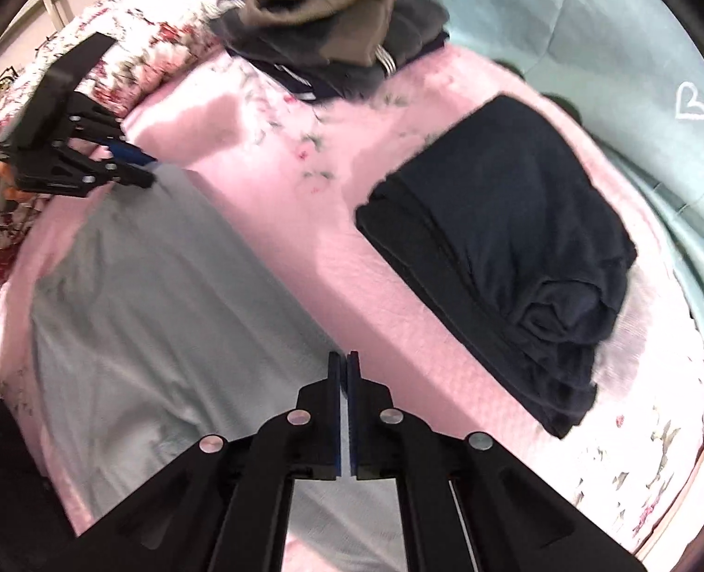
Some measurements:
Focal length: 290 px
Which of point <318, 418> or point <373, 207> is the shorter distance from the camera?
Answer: point <318, 418>
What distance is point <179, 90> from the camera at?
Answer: 27.3 centimeters
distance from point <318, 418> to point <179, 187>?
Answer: 23.9 centimeters
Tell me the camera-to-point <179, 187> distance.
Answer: 21.5 centimeters
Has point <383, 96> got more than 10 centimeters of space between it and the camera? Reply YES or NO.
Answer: YES
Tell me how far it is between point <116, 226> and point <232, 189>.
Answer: 13.1 centimeters
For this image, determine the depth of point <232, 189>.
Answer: 22.2 centimeters
